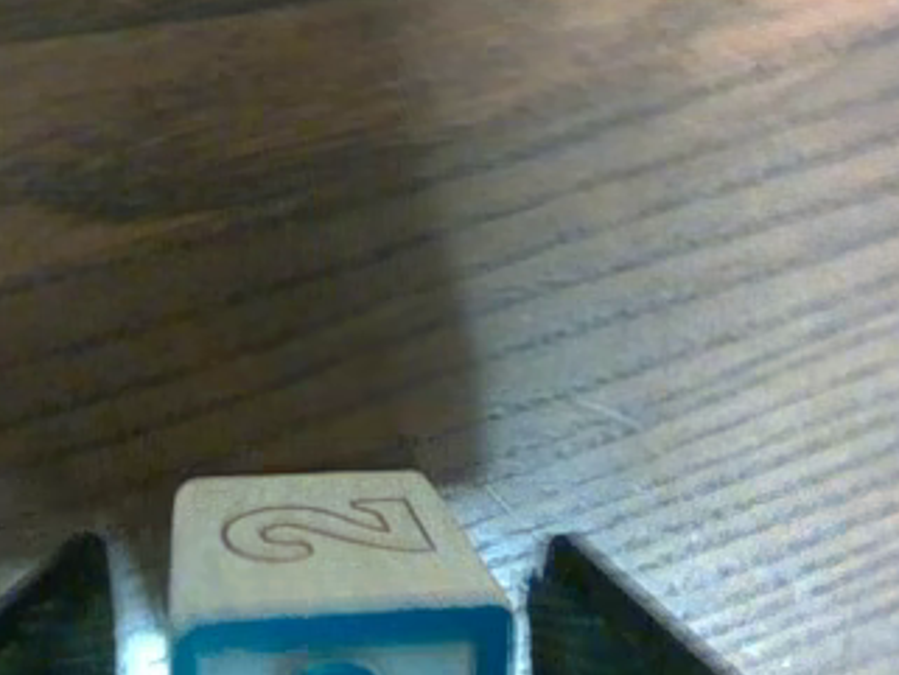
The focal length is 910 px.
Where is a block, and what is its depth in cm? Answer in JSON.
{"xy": [343, 617], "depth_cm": 7.4}
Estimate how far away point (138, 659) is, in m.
0.10
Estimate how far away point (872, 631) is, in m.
0.12
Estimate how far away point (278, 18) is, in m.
0.10
